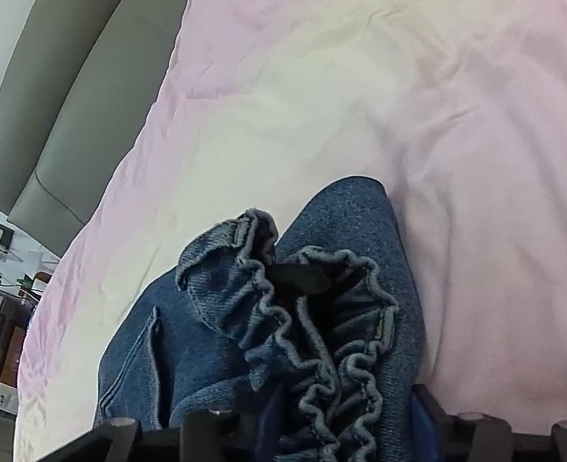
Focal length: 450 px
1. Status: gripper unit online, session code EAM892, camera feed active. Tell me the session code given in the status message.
The session code is EAM892.
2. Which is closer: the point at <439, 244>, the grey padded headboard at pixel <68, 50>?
point at <439, 244>
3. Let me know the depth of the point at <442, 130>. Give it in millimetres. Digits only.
219
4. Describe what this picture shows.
A bunched-up piece of dark blue denim with ruffled, gathered edges lies on pale pink and cream fabric, with a grey padded surface behind it and dark gripper parts along the bottom edge.
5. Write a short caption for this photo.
Crumpled denim on pastel fabric
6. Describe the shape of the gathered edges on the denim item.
Wavy and ruffled
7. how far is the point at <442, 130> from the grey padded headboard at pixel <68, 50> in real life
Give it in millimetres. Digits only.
1062
